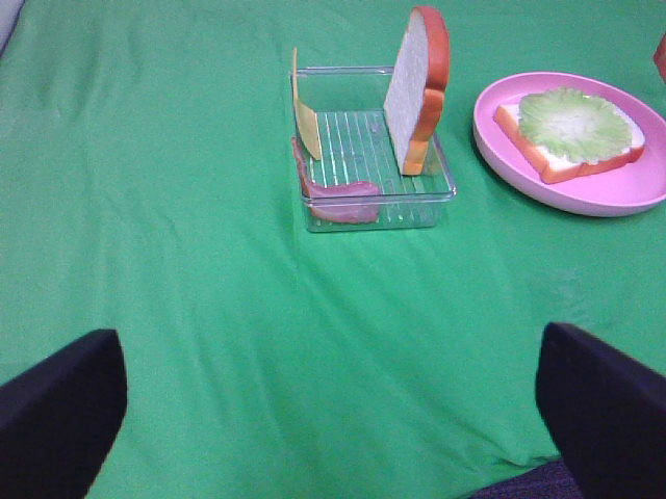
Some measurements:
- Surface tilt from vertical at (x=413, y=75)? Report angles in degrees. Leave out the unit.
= 3
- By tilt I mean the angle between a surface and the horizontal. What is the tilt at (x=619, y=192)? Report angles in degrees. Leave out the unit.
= 1
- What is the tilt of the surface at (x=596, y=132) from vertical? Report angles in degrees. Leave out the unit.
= 88
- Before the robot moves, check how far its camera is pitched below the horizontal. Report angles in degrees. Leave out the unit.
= 53
